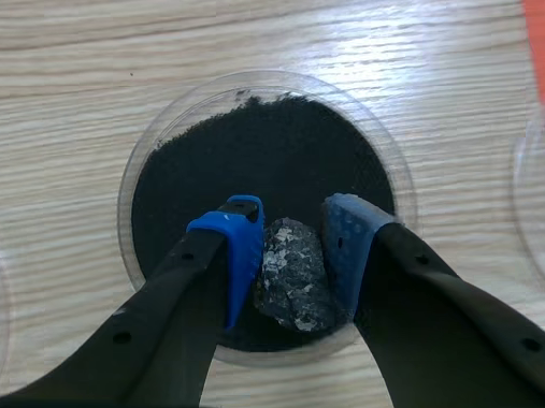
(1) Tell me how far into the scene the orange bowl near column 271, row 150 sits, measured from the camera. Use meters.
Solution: Orange bowl not visible
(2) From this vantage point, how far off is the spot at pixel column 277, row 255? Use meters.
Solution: ~0.149 meters
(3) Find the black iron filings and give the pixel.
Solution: column 261, row 151
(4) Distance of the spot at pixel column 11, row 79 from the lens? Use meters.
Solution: ~0.141 meters
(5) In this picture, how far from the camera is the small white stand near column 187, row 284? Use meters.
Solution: Not visible
